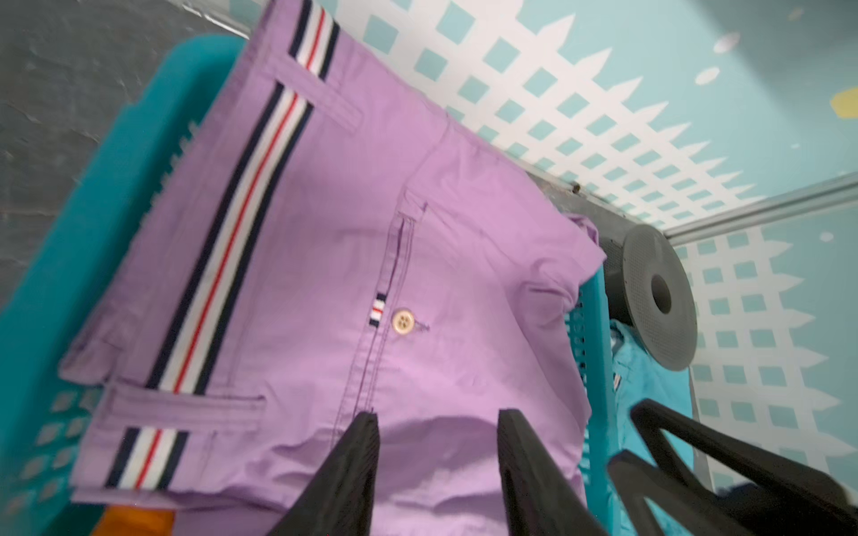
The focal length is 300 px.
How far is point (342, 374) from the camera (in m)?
0.176
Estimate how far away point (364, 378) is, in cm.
18.3
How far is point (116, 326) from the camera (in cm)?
12.3
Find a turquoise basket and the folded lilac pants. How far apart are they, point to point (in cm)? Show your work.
Turquoise basket: pixel (92, 209), depth ≈ 12.5 cm
Folded lilac pants: pixel (372, 232), depth ≈ 19.3 cm
Difference across the image ≈ 10.4 cm
Depth difference = 19.3 - 12.5 = 6.8 cm
Distance = sqrt(difference across the image^2 + depth difference^2) = sqrt(10.4^2 + 6.8^2) = 12.4 cm
